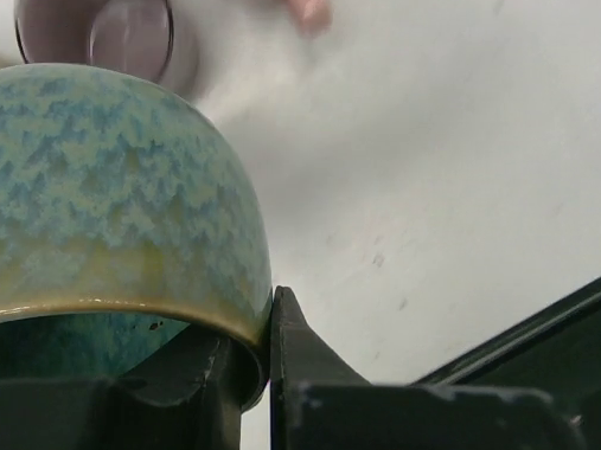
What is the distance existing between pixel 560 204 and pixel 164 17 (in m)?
0.325

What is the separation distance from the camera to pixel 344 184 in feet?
1.173

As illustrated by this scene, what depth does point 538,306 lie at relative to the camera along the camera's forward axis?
38.0cm

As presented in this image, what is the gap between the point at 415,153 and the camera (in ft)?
1.163

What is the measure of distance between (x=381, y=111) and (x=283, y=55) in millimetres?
82

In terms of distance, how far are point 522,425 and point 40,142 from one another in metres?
0.087

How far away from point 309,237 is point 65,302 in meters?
0.294

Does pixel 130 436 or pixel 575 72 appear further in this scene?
pixel 575 72

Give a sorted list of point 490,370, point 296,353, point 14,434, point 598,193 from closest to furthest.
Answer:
point 14,434
point 296,353
point 598,193
point 490,370

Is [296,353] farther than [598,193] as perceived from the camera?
No

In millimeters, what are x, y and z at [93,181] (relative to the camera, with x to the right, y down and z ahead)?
(-39, -8, 85)

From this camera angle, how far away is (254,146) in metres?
0.350

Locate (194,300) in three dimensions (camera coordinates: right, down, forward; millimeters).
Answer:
(-21, 15, 89)

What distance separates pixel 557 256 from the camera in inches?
14.67

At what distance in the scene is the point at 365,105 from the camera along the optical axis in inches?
13.66

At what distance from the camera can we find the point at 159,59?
33.5 cm

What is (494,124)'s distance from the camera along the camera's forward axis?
0.352 metres

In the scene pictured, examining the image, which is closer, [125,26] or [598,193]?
[125,26]

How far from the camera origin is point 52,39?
0.899ft

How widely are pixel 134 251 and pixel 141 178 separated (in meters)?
0.017

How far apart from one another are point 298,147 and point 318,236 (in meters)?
0.070

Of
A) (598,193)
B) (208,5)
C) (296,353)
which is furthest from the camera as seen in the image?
(598,193)

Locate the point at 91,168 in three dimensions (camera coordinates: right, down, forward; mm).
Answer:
(-39, -11, 86)
